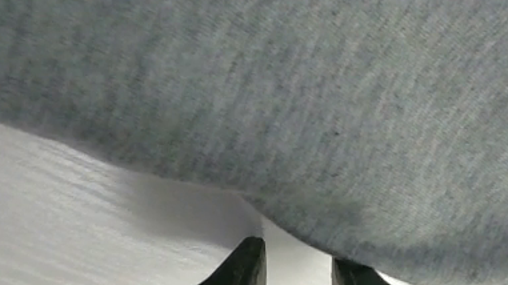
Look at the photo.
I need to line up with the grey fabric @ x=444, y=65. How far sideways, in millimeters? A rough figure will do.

30 millimetres right

